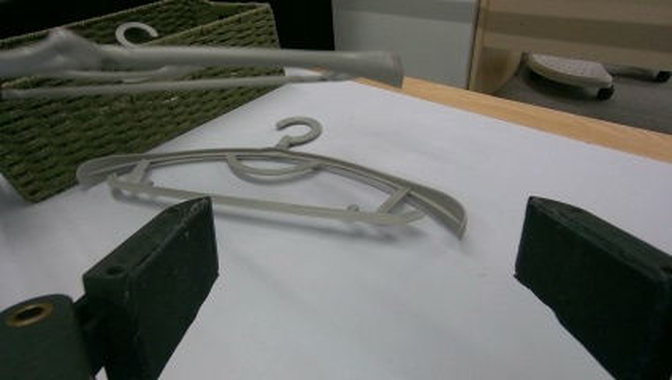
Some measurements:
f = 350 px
Q: Estimate the distance between the camera and the basket near [157, 117]. Tell me briefly.
A: 44.1 cm from the camera.
Q: What's the distance to the point at [78, 186] from the camera position? Tell me briefly.
A: The point at [78, 186] sits about 40.2 cm away.
Q: farther from camera: the point at [81, 135] or the point at [468, 60]? Tell me briefly.
A: The farther one is the point at [468, 60].
Q: Give the depth of the point at [126, 144] relative to the camera. Tell me briefly.
A: 42.4 cm from the camera.
Q: how far apart the point at [468, 60] and the basket near [157, 117]
Tell me briefly.
A: 135.6 cm
